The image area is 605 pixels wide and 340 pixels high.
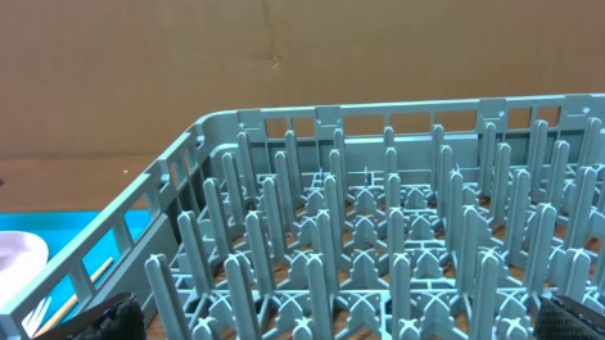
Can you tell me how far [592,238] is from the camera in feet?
1.220

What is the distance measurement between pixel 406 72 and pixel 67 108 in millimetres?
517

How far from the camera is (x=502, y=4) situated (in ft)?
1.668

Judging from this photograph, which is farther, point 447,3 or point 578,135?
point 447,3

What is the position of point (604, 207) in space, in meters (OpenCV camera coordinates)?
(0.300, 0.037, 0.387)

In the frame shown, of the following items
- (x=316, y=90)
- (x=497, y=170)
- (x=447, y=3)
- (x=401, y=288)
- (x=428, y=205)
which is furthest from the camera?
(x=316, y=90)

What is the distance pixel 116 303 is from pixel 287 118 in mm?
413

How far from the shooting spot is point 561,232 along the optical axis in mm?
394

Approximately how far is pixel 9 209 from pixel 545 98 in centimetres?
66.9

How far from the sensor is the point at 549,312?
0.284ft

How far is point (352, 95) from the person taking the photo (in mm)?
593

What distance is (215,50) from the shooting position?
23.37 inches

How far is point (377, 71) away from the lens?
22.50 inches

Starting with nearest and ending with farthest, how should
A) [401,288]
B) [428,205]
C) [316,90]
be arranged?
[401,288]
[428,205]
[316,90]

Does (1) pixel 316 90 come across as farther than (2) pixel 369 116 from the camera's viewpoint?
Yes

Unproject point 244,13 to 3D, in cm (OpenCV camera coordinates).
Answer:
(-7.6, -21.1, 56.4)

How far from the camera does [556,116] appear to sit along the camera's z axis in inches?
18.20

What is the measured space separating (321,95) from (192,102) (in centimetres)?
19.4

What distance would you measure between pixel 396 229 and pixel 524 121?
258mm

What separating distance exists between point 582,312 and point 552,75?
0.567 m

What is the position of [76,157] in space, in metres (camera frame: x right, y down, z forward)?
(-0.365, -0.021, 0.709)

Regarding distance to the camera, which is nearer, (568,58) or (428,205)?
(428,205)

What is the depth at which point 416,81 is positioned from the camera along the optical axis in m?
0.569
